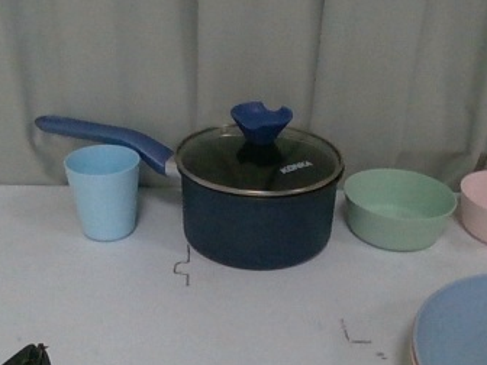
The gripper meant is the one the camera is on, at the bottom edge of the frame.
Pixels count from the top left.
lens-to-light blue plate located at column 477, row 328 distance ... 48cm
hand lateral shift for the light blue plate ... 20cm right
